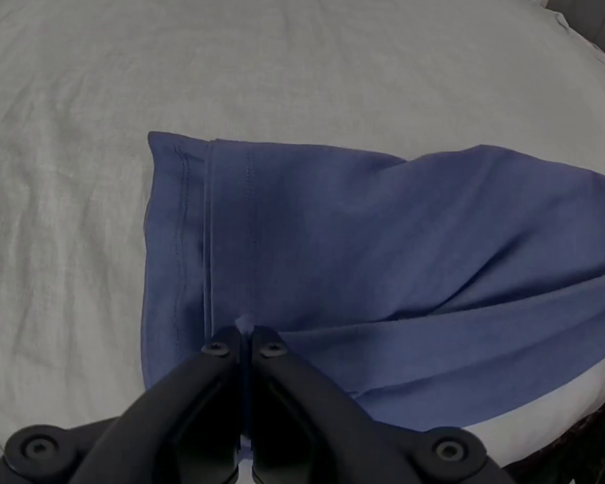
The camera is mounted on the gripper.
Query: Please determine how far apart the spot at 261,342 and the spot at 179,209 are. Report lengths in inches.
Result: 3.0in
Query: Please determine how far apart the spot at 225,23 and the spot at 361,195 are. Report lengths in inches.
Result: 8.6in
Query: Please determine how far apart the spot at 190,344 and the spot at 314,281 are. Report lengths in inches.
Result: 2.4in
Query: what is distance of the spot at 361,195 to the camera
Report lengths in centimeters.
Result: 14.8cm
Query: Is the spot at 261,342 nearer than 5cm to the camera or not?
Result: no
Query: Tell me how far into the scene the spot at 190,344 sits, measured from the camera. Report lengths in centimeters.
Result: 11.4cm
